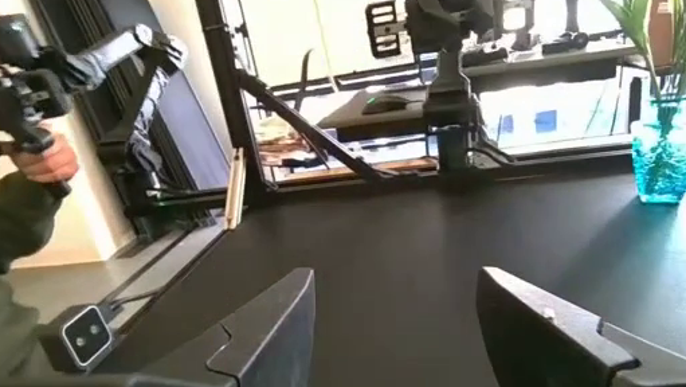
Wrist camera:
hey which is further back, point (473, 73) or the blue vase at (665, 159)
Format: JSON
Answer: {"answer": "point (473, 73)"}
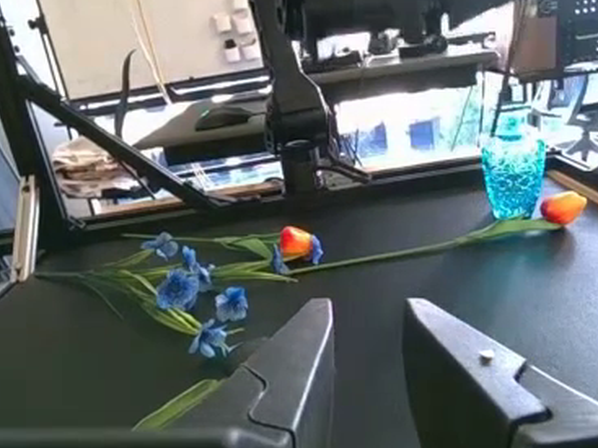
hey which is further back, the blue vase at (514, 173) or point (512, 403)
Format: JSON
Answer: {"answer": "blue vase at (514, 173)"}
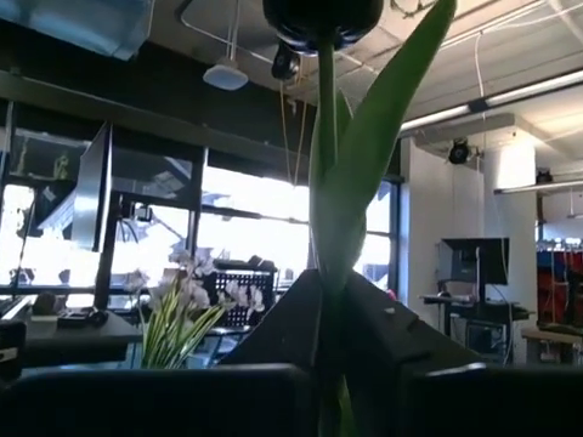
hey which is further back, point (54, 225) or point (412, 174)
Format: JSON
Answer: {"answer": "point (412, 174)"}
